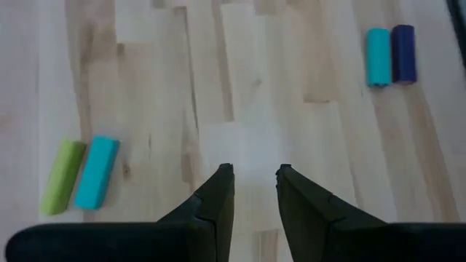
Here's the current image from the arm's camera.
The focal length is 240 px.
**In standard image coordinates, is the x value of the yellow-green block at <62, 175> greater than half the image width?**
no

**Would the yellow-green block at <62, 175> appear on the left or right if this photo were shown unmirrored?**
left

